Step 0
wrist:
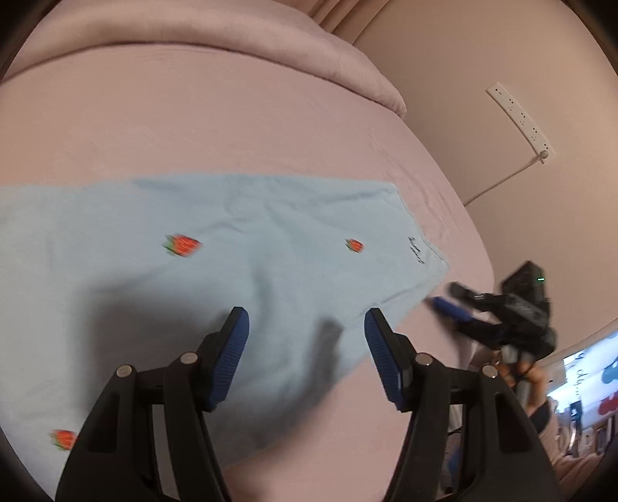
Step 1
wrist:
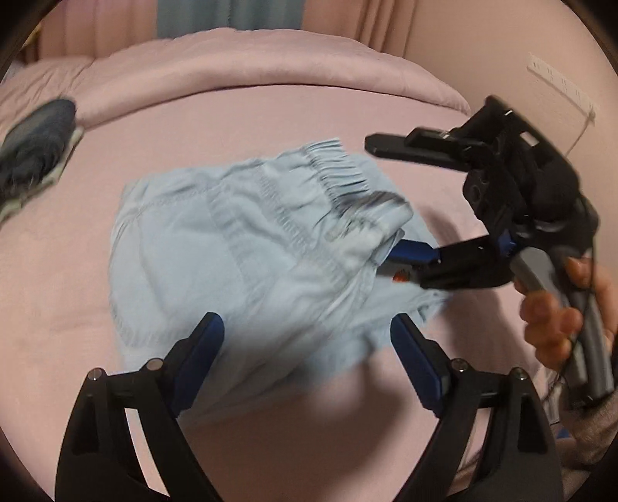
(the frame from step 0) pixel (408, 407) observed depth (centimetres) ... 6.1
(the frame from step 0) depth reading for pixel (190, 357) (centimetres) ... 7.1
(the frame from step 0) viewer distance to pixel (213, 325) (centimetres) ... 12.0
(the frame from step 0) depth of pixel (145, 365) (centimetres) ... 8.9
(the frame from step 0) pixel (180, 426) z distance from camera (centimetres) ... 4.2
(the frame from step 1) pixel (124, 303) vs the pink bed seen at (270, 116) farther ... pink bed seen at (270, 116)
